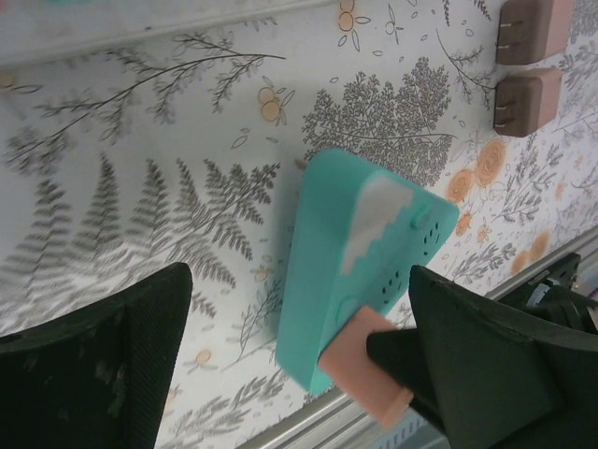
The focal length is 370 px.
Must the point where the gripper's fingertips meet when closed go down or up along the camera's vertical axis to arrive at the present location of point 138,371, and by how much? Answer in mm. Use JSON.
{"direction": "down", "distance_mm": 23}

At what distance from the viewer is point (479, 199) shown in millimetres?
313

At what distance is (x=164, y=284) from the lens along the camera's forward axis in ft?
0.404

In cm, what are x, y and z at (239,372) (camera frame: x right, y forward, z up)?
(-3.5, 22.8, -9.2)

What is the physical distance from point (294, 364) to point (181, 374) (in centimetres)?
6.4

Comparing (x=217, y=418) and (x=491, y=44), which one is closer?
(x=217, y=418)

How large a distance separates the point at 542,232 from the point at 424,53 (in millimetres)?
296

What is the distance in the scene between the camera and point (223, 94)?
0.165 m

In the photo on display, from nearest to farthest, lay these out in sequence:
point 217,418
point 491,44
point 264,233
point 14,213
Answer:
1. point 14,213
2. point 264,233
3. point 217,418
4. point 491,44

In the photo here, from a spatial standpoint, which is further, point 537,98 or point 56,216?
point 537,98

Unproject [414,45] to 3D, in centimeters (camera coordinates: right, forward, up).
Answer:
(7.1, 21.6, 10.7)

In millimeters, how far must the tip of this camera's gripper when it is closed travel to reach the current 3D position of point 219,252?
59

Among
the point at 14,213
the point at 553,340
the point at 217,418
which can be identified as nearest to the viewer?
the point at 553,340

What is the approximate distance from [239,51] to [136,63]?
4.5 cm

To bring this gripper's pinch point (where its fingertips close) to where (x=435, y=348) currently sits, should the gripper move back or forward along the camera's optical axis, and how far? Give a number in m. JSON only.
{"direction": "back", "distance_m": 0.031}

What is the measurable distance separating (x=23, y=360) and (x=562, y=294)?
0.506 m

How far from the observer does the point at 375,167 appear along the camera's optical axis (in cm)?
16.3

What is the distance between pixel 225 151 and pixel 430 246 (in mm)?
140

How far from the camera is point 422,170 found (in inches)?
10.18

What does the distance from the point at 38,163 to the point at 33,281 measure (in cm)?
4.9

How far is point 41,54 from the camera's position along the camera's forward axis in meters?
0.103

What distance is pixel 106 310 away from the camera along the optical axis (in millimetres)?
94

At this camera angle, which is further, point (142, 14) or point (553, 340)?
point (142, 14)

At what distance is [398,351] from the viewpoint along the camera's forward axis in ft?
0.550

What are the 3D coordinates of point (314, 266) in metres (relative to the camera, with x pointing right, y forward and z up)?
(0.009, 0.180, -0.020)

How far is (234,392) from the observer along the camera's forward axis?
231mm

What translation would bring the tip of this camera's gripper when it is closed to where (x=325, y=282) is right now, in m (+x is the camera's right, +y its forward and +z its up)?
(0.013, 0.027, -0.009)
